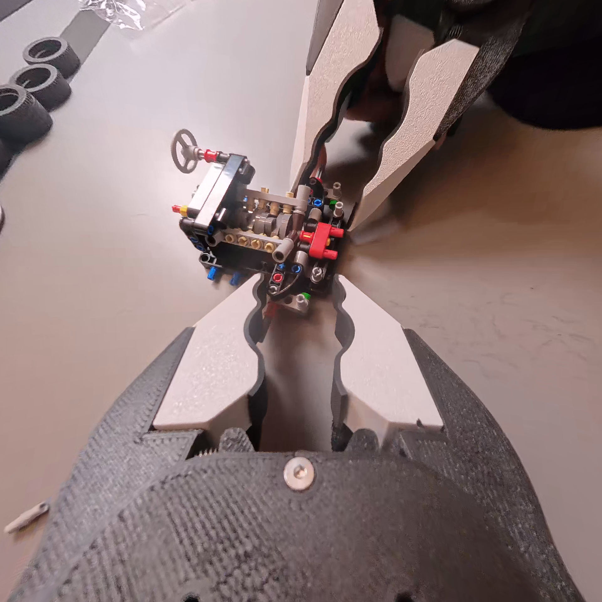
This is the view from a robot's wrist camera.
What's the camera depth reading for the grey steering wheel seen at <184, 151>? -> About 15.0 centimetres.
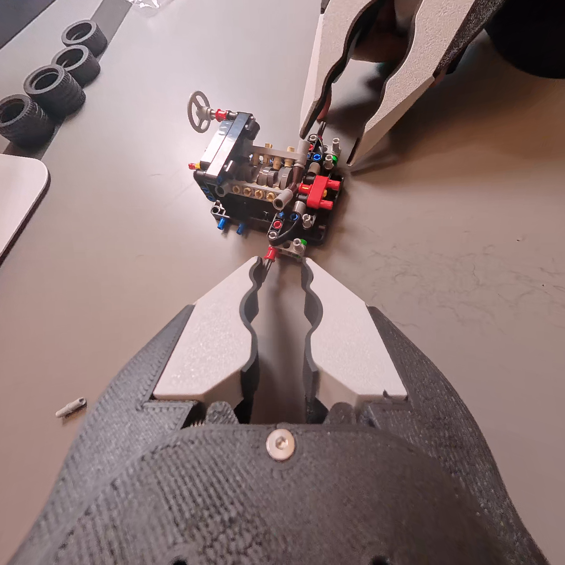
What's the camera depth reading for the spot at pixel <325, 238>? -> About 17.1 centimetres.
